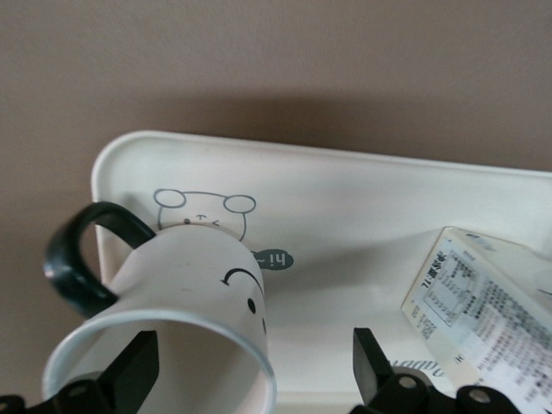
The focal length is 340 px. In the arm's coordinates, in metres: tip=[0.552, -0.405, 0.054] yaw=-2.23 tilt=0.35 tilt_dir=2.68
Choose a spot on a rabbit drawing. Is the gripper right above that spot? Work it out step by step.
Rabbit drawing: pixel (206, 209)
Spot straight below the gripper: (257, 312)
Gap right in the picture ≈ -0.028 m
Gap up in the picture ≈ 0.041 m
Picture right, in the arm's axes = (cos(yaw), sin(yaw)) = (cos(-2.23), sin(-2.23)) = (-0.612, -0.790)
Picture up, in the arm's axes = (-sin(yaw), cos(yaw)) = (0.790, -0.612)
Move = gap right * picture right + gap up * picture up = -0.028 * (-0.612, -0.790) + 0.041 * (0.790, -0.612) = (0.050, -0.003) m
Target = tip + move = (0.552, -0.405) + (0.050, -0.003) = (0.602, -0.408) m
Length of the move = sqrt(0.050^2 + (-0.003)^2) = 0.050 m
Lined up (within 0.02 m)? 0.050 >= 0.02, so no
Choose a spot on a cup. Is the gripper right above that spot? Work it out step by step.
Cup: pixel (186, 285)
Spot straight below the gripper: (257, 312)
Gap right in the picture ≈ -0.030 m
Gap up in the picture ≈ 0.034 m
Picture right, in the arm's axes = (cos(yaw), sin(yaw)) = (cos(-2.23), sin(-2.23)) = (-0.612, -0.790)
Picture up, in the arm's axes = (-sin(yaw), cos(yaw)) = (0.790, -0.612)
Move = gap right * picture right + gap up * picture up = -0.030 * (-0.612, -0.790) + 0.034 * (0.790, -0.612) = (0.045, 0.003) m
Target = tip + move = (0.552, -0.405) + (0.045, 0.003) = (0.597, -0.402) m
Length of the move = sqrt(0.045^2 + 0.003^2) = 0.045 m
Lined up (within 0.02 m)? 0.045 >= 0.02, so no
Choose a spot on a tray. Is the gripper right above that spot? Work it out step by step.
Tray: pixel (345, 185)
Spot straight below the gripper: (257, 312)
Gap right in the picture ≈ 0.057 m
Gap up in the picture ≈ 0.052 m
Picture right, in the arm's axes = (cos(yaw), sin(yaw)) = (cos(-2.23), sin(-2.23)) = (-0.612, -0.790)
Picture up, in the arm's axes = (-sin(yaw), cos(yaw)) = (0.790, -0.612)
Move = gap right * picture right + gap up * picture up = 0.057 * (-0.612, -0.790) + 0.052 * (0.790, -0.612) = (0.006, -0.077) m
Target = tip + move = (0.552, -0.405) + (0.006, -0.077) = (0.558, -0.482) m
Length of the move = sqrt(0.006^2 + (-0.077)^2) = 0.077 m
Lined up (within 0.02 m)? 0.077 >= 0.02, so no
